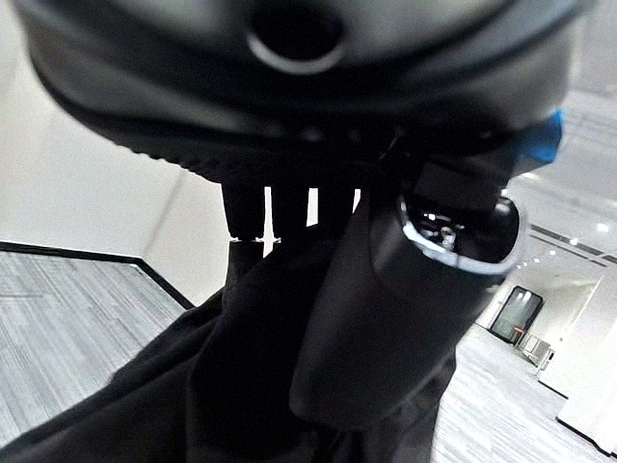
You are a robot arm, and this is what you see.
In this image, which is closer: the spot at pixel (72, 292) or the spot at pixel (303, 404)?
The spot at pixel (303, 404).

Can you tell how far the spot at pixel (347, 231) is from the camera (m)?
Approximately 0.06 metres.

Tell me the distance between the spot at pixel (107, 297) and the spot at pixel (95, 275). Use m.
Approximately 0.18 metres.

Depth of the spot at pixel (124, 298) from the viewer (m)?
Approximately 1.37 metres.

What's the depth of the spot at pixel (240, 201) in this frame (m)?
Approximately 0.12 metres.

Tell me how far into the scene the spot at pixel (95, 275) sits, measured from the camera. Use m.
Approximately 1.42 metres.

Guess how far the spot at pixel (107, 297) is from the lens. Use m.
Approximately 1.32 metres.

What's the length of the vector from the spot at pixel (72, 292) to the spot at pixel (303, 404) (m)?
Approximately 1.59 metres.

